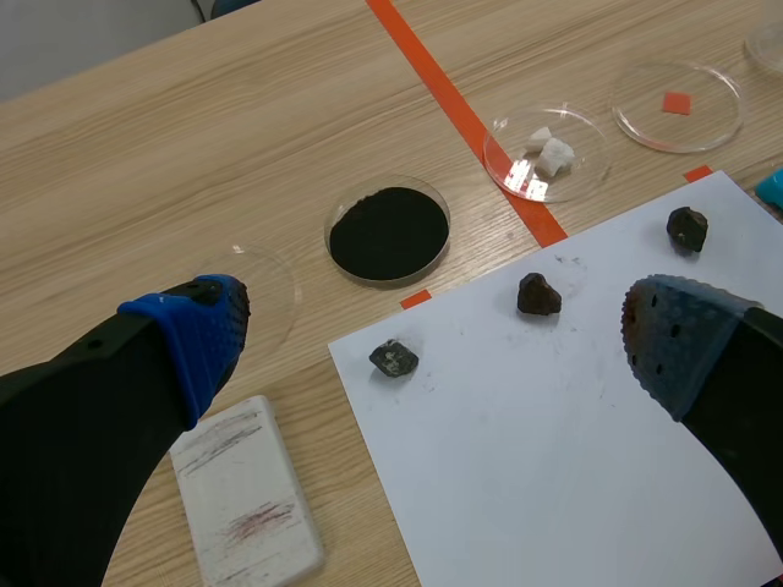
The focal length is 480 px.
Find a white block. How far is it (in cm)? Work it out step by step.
Location: (556, 158)
Edges: (548, 175), (564, 142)
Size in pixels = √((564 − 548)² + (175 − 142)²) = 37 px
True size ≈ 2.6 cm
Depth = focal length × true size ÷ size in pixels = 480 × 2.6 ÷ 37 = 33.7 cm
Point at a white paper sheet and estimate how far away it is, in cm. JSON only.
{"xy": [531, 467], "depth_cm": 26.1}
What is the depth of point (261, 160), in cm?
38.9
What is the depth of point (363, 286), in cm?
32.4
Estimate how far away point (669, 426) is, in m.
0.261
